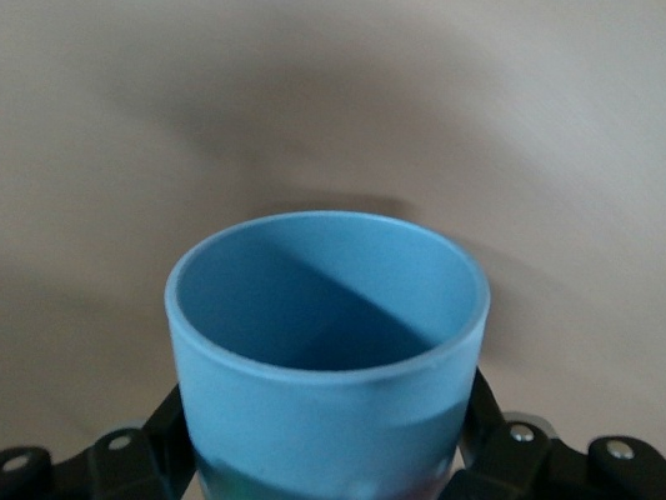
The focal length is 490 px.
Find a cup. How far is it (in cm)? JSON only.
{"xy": [326, 328], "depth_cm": 15.3}
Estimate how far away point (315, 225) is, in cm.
14.2
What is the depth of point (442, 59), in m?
0.15
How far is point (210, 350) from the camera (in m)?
0.09
